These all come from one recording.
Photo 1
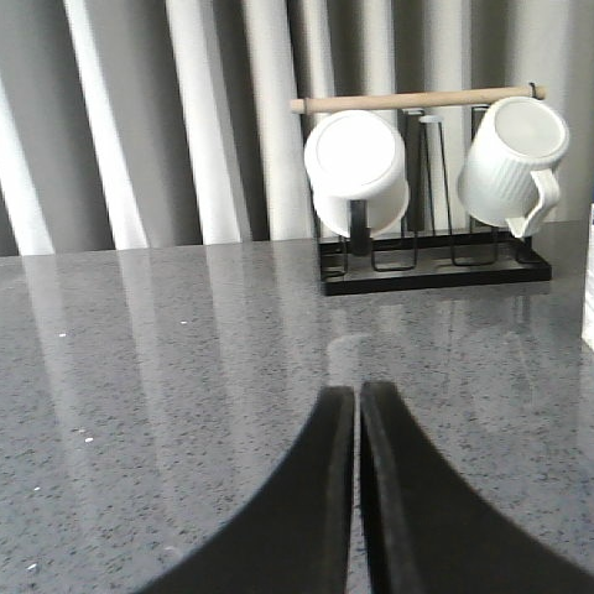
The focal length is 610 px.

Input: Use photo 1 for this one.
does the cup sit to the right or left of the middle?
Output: Right
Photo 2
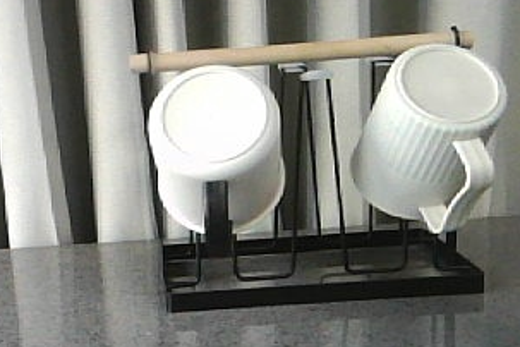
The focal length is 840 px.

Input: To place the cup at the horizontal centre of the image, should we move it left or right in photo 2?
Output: Left
